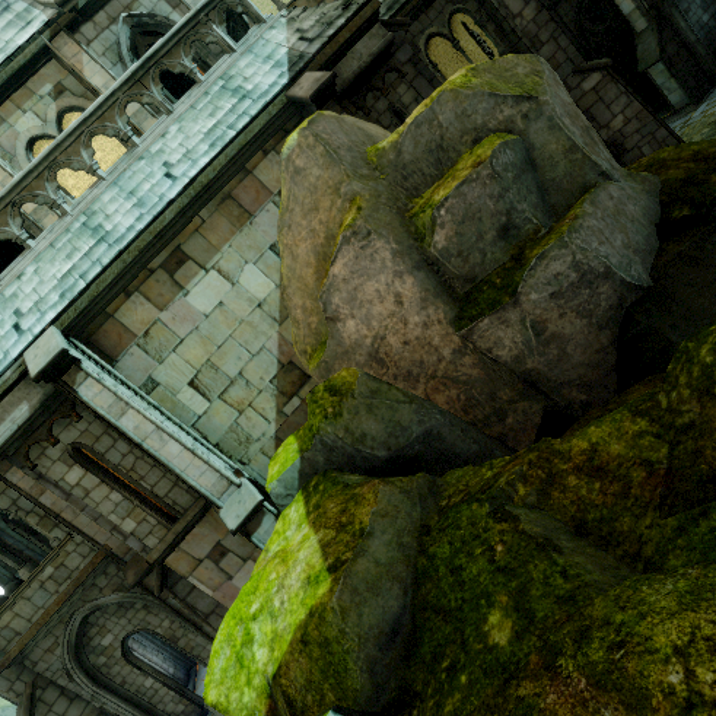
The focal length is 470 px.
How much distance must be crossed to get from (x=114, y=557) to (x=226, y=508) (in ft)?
14.1

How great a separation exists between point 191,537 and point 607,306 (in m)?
8.61

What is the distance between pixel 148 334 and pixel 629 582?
8913mm

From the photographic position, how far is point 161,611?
11712mm

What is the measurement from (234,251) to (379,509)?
6834mm

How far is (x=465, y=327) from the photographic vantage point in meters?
6.38

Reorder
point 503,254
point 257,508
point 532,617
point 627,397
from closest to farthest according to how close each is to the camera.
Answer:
point 532,617 → point 627,397 → point 503,254 → point 257,508

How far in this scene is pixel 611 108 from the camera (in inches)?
520

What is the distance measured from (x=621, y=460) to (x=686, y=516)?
0.64 metres

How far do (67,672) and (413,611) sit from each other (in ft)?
38.2

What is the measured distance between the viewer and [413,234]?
6.93m

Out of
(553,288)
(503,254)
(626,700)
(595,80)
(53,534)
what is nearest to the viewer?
(626,700)

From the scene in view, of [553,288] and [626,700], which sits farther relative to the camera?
[553,288]

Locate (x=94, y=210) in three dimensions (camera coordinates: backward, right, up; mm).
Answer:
(-9402, -5239, 2920)

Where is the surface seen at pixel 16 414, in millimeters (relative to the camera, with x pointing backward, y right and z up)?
(-8501, -6183, -1040)

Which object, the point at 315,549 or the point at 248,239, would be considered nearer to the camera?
the point at 315,549

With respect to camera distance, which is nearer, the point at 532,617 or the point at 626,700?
the point at 626,700

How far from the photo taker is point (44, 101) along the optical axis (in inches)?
453

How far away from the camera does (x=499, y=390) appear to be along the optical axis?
689 centimetres

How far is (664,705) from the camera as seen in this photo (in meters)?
1.68

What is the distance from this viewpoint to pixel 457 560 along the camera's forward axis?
363 centimetres

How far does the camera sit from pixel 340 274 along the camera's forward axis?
7.00 metres

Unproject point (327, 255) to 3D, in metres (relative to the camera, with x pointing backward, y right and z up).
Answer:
(-7.54, -0.48, 1.63)
